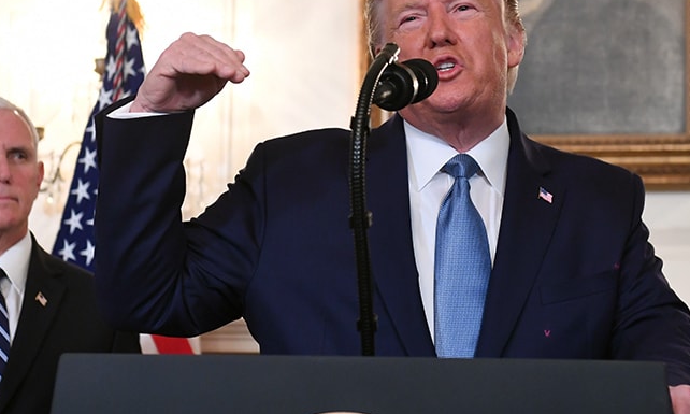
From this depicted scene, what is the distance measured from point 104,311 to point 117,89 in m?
2.79

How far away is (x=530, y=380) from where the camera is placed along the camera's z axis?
3.69 ft

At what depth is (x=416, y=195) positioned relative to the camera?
6.59ft

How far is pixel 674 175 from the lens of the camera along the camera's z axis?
4374mm

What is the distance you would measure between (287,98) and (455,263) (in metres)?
2.91

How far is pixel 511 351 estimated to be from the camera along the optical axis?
179 centimetres

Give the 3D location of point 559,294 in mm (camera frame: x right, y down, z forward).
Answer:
(331, 135, 1855)

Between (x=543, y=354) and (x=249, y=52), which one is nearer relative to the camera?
(x=543, y=354)

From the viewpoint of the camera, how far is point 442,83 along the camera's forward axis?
6.80 feet

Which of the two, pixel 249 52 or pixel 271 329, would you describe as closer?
pixel 271 329

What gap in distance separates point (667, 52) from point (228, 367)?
3.64 meters

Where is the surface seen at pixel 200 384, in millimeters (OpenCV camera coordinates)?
(-138, 169, 1140)

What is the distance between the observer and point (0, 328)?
3.14m

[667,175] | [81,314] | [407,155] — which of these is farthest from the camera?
[667,175]

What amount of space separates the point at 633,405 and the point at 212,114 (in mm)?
3730

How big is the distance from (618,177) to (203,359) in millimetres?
1155

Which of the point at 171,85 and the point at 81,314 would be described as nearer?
the point at 171,85

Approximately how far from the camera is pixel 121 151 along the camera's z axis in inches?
66.5

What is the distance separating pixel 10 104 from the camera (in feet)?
11.6

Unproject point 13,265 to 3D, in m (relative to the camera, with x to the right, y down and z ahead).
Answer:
(-0.92, 0.16, 3.30)

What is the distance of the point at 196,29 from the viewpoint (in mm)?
4781

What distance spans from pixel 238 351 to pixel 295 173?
2.80 metres

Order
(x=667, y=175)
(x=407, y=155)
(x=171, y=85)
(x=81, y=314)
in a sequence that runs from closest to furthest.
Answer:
(x=171, y=85) → (x=407, y=155) → (x=81, y=314) → (x=667, y=175)
